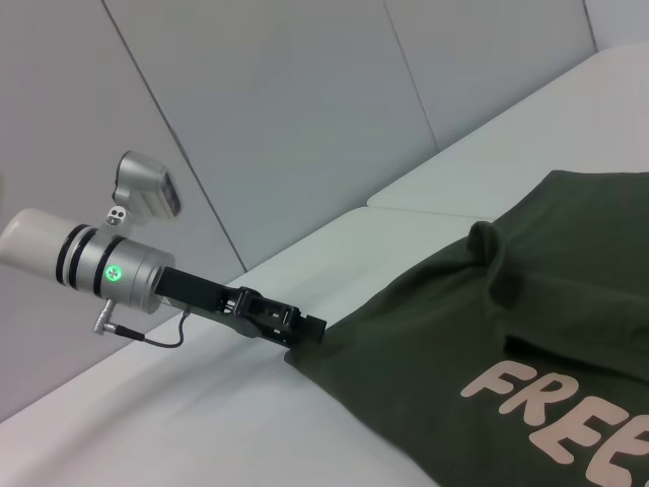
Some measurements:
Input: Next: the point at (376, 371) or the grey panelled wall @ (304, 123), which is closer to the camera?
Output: The point at (376, 371)
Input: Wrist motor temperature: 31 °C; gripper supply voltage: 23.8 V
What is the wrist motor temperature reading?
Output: 31 °C
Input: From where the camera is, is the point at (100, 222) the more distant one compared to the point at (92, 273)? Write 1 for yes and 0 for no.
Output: 1
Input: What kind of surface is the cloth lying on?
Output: A smooth white tabletop
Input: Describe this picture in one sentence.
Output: A robot arm with a black gripper and a small camera mounted on it holds the edge of a dark green garment with pale pink lettering, lying on a white surface beside a panelled wall.
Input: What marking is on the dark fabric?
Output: It has large, pale pink capital letters, with "FREE" visible at the edge of the photo.
